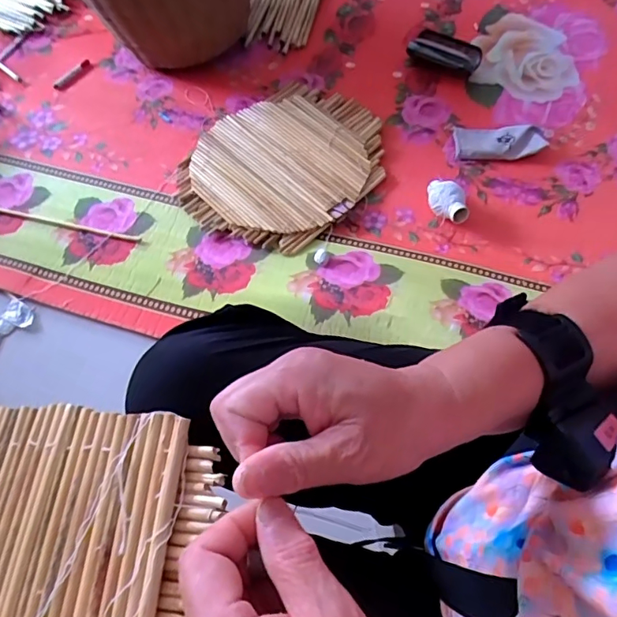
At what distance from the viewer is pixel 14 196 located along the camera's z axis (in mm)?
939

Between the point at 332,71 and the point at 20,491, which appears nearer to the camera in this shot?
the point at 20,491

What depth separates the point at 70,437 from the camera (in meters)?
0.348

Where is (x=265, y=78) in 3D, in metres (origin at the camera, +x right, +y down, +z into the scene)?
(-0.093, -0.497, 1.078)

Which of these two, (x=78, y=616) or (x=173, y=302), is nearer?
(x=78, y=616)

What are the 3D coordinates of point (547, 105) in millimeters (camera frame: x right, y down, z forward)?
(481, -410, 1006)

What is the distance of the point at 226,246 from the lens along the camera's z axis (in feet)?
2.839

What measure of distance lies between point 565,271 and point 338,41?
0.715 metres

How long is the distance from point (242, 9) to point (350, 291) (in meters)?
0.729

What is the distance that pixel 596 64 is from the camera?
1066mm

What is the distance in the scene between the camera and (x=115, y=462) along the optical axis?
0.322 metres

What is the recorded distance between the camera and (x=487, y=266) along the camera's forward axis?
831mm

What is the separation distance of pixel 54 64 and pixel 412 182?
858mm

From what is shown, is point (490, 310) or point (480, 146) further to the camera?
point (480, 146)

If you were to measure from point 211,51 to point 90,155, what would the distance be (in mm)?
342

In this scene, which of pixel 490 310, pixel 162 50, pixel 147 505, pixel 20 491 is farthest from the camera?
pixel 162 50

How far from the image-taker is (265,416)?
0.754 ft

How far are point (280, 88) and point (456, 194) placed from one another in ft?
1.527

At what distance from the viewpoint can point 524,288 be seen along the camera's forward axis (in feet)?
2.649

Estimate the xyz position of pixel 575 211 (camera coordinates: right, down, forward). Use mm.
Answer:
(484, -176, 903)

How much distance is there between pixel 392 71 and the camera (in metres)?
1.068

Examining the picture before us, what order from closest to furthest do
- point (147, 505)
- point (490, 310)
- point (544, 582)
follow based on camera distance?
point (544, 582) → point (147, 505) → point (490, 310)

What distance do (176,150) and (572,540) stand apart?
930 millimetres
